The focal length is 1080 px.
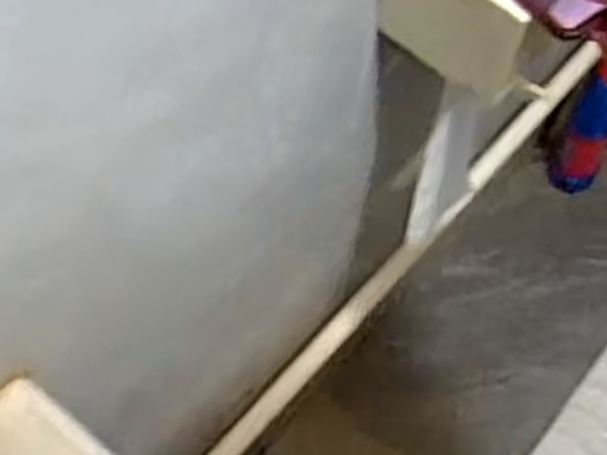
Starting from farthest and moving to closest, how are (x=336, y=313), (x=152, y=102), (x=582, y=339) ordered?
(x=582, y=339) → (x=336, y=313) → (x=152, y=102)

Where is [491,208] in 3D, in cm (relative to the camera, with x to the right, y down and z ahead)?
(29.3, -3.0, 167.7)

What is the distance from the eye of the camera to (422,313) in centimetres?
156.4

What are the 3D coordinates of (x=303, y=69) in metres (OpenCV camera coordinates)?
(0.000, -0.123, 0.824)

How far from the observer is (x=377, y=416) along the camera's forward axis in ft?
4.850

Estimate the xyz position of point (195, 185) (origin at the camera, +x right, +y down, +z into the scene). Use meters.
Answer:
(-0.083, -0.033, 0.828)

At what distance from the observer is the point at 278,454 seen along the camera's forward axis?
4.718 feet

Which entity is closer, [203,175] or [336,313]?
[203,175]

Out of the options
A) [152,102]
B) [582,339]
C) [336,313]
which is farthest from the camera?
[582,339]

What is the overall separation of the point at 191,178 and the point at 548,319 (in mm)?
918

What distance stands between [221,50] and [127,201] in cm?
13.6

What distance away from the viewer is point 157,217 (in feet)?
2.683

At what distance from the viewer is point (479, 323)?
157.6 cm

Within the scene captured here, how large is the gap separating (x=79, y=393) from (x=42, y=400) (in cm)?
17.7

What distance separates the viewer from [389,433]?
146.8 cm

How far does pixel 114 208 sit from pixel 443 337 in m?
0.886

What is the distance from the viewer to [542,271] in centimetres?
164.2

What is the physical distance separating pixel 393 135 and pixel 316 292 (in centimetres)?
19.4

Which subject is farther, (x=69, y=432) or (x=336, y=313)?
(x=336, y=313)

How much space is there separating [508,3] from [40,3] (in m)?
0.359

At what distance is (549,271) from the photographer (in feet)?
5.394

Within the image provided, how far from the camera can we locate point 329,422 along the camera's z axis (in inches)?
57.61
